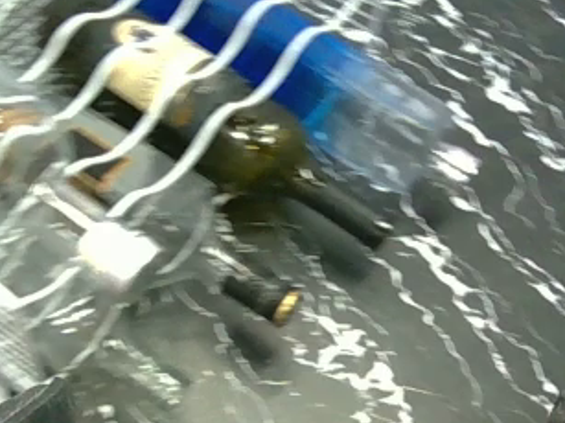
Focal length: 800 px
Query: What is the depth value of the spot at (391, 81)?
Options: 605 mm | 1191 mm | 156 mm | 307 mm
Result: 605 mm
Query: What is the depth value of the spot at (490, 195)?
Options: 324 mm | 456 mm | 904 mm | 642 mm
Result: 642 mm
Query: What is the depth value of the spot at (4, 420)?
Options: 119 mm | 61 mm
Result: 119 mm
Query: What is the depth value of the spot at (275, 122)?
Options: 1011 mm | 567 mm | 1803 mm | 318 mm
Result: 567 mm
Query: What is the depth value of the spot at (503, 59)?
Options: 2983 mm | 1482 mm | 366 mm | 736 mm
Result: 736 mm
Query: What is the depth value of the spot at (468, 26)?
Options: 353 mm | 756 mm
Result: 756 mm
